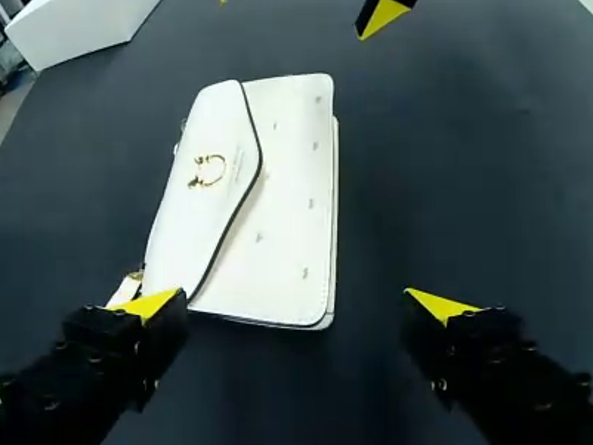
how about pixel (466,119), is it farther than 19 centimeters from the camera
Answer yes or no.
Yes.

